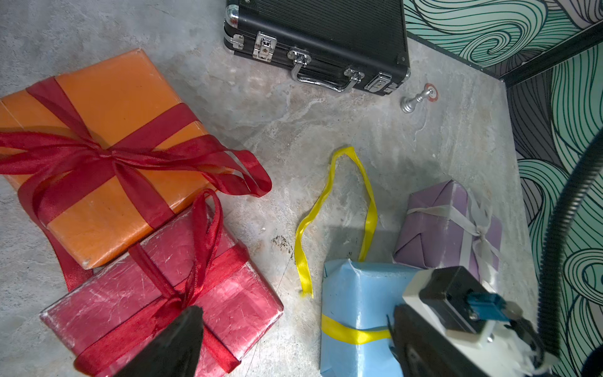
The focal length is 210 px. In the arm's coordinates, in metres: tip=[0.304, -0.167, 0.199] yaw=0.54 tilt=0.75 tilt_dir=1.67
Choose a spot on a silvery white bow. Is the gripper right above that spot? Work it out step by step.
Silvery white bow: at (474, 221)
Going straight down, the gripper lands at: (252, 273)
Gap right in the image: about 0.343 m
Gap up in the image: about 0.052 m
Image right, in the arm's axes = (cos(yaw), sin(yaw)) = (cos(0.54), sin(0.54)) = (0.858, 0.514)
Image up, in the arm's axes = (-sin(yaw), cos(yaw)) = (-0.514, 0.858)
Move = gap right * image right + gap up * image up = 0.343 * (0.858, 0.514) + 0.052 * (-0.514, 0.858) = (0.268, 0.221) m
Target = tip + move = (0.304, -0.167) + (0.268, 0.221) = (0.572, 0.054) m
Distance to move = sqrt(0.268^2 + 0.221^2) = 0.347 m
Lined up (within 0.02 m)? 0.347 >= 0.02, so no
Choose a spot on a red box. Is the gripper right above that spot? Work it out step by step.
Red box: at (241, 305)
Going straight down, the gripper lands at: (252, 273)
Gap right in the image: about -0.008 m
Gap up in the image: about -0.025 m
Image right, in the arm's axes = (cos(yaw), sin(yaw)) = (cos(0.54), sin(0.54)) = (0.858, 0.514)
Image up, in the arm's axes = (-sin(yaw), cos(yaw)) = (-0.514, 0.858)
Move = gap right * image right + gap up * image up = -0.008 * (0.858, 0.514) + (-0.025) * (-0.514, 0.858) = (0.006, -0.026) m
Target = tip + move = (0.304, -0.167) + (0.006, -0.026) = (0.310, -0.193) m
Distance to move = sqrt(0.006^2 + (-0.026)^2) = 0.027 m
Lined up (within 0.02 m)? 0.027 >= 0.02, so no
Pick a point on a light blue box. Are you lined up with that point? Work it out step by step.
Light blue box: at (363, 288)
Going straight down, the gripper lands at: (252, 273)
Gap right in the image: about 0.126 m
Gap up in the image: about -0.022 m
Image right, in the arm's axes = (cos(yaw), sin(yaw)) = (cos(0.54), sin(0.54)) = (0.858, 0.514)
Image up, in the arm's axes = (-sin(yaw), cos(yaw)) = (-0.514, 0.858)
Move = gap right * image right + gap up * image up = 0.126 * (0.858, 0.514) + (-0.022) * (-0.514, 0.858) = (0.119, 0.046) m
Target = tip + move = (0.304, -0.167) + (0.119, 0.046) = (0.423, -0.121) m
Distance to move = sqrt(0.119^2 + 0.046^2) = 0.128 m
Lined up (within 0.02 m)? 0.128 >= 0.02, so no
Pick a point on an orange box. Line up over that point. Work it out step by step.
Orange box: at (118, 92)
Going straight down, the gripper lands at: (252, 273)
Gap right in the image: about -0.123 m
Gap up in the image: about 0.149 m
Image right, in the arm's axes = (cos(yaw), sin(yaw)) = (cos(0.54), sin(0.54)) = (0.858, 0.514)
Image up, in the arm's axes = (-sin(yaw), cos(yaw)) = (-0.514, 0.858)
Move = gap right * image right + gap up * image up = -0.123 * (0.858, 0.514) + 0.149 * (-0.514, 0.858) = (-0.182, 0.065) m
Target = tip + move = (0.304, -0.167) + (-0.182, 0.065) = (0.122, -0.102) m
Distance to move = sqrt((-0.182)^2 + 0.065^2) = 0.193 m
Lined up already (within 0.02 m)? 0.193 >= 0.02, so no
